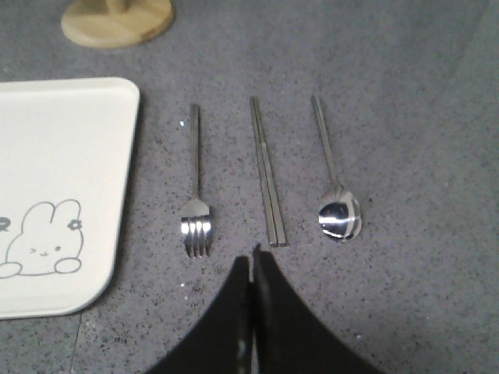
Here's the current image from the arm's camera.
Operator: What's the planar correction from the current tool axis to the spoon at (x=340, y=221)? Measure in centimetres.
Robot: Right by 7.5 cm, down by 7.9 cm.
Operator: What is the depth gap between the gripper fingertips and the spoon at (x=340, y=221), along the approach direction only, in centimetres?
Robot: 19.6 cm.
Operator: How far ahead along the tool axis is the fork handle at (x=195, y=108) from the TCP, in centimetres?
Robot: 31.7 cm.
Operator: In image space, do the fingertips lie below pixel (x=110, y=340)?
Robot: No.
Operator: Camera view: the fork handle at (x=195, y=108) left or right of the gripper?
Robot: Left.
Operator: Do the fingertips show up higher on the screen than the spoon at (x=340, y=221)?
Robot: No.
